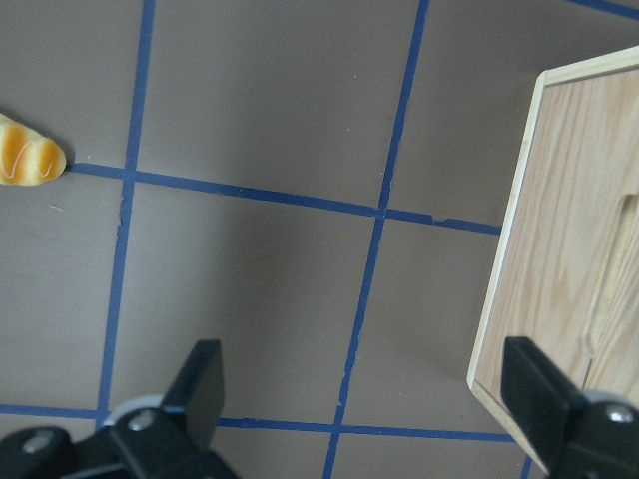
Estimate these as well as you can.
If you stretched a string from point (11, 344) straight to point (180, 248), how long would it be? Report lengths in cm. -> 18.1 centimeters.
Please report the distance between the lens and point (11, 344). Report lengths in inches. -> 17.2 inches.
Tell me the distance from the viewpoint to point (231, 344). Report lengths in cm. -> 47.0 centimeters.
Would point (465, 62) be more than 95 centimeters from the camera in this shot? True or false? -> False.
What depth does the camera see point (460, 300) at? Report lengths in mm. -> 500 millimeters.
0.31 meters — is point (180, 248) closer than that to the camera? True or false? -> False.
